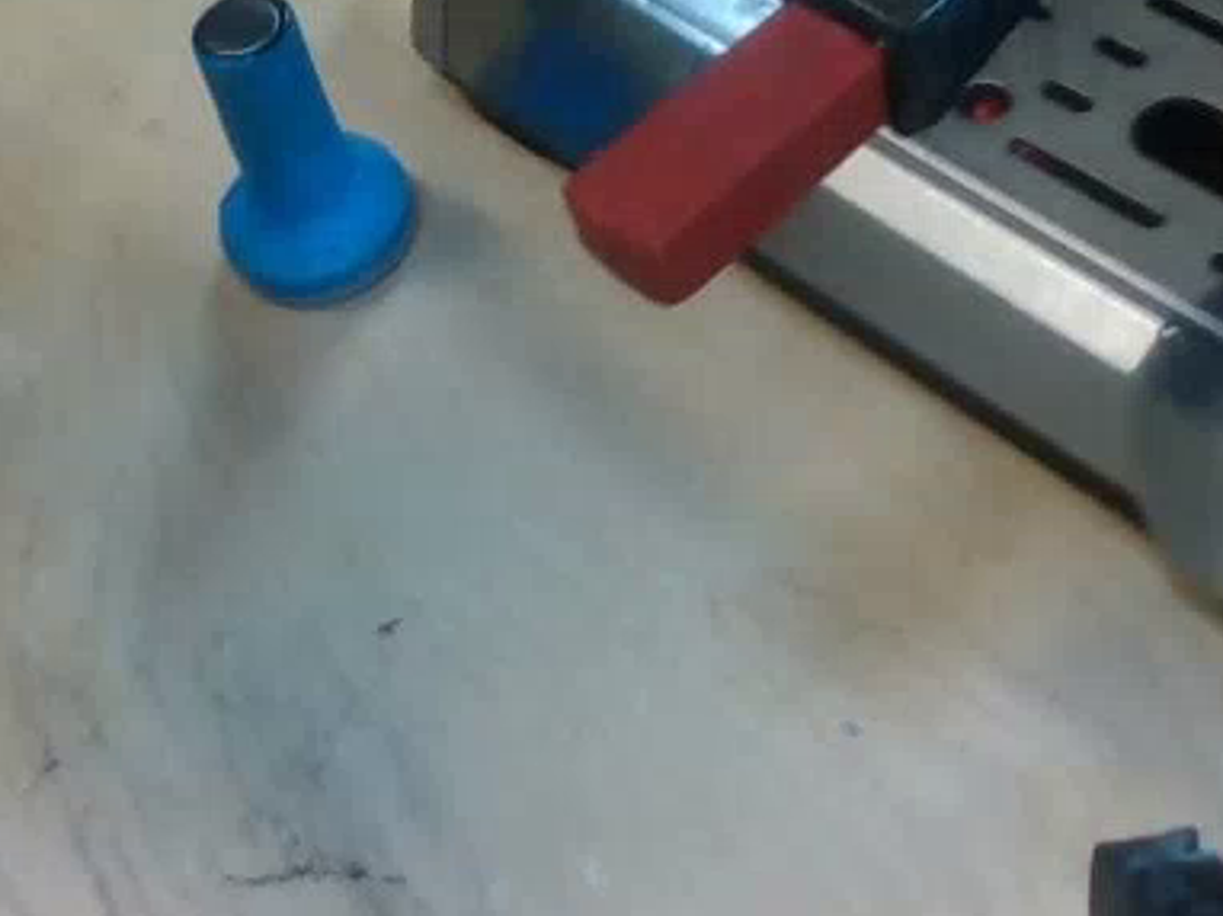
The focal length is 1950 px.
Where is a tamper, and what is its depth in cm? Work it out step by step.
Pixel: (302, 155)
Endpoints: (193, 36), (369, 288)
Apparent size = sqrt((369 - 193)^2 + (288 - 36)^2) = 307 px
Physical size ≈ 7.5 cm
Depth = focal length * physical size / apparent size = 1950 * 7.5 / 307 = 47.6 cm
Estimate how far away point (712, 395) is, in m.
0.45
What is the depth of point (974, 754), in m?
0.39
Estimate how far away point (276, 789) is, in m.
0.42
